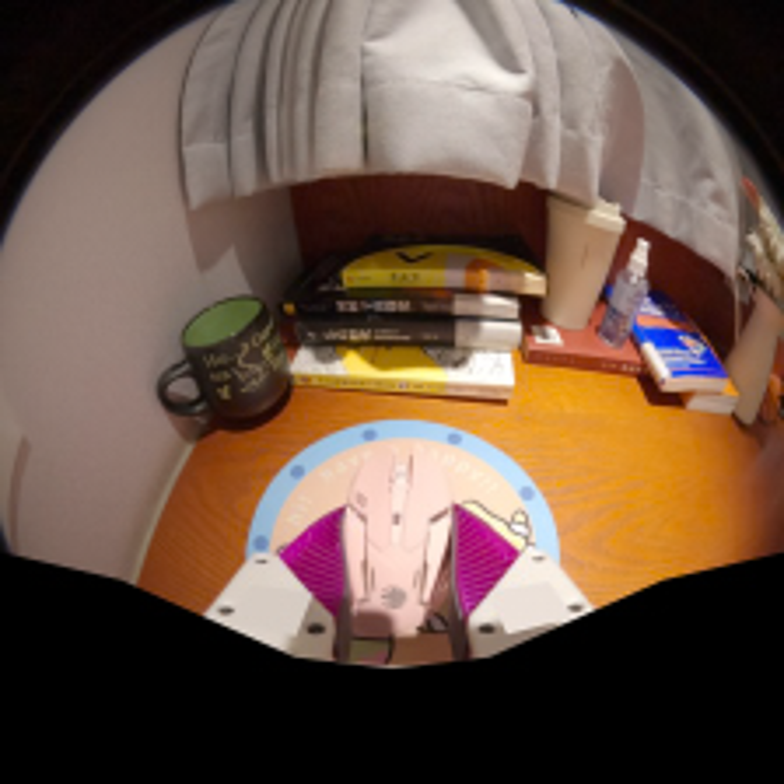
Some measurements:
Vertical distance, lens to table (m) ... 0.21
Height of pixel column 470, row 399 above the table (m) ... 0.00
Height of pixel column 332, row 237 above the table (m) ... 0.08
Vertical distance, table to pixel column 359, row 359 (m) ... 0.02
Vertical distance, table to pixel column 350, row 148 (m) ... 0.21
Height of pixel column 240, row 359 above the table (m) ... 0.08
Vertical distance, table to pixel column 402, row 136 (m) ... 0.22
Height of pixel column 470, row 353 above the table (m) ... 0.03
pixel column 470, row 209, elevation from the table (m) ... 0.12
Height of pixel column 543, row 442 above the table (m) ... 0.00
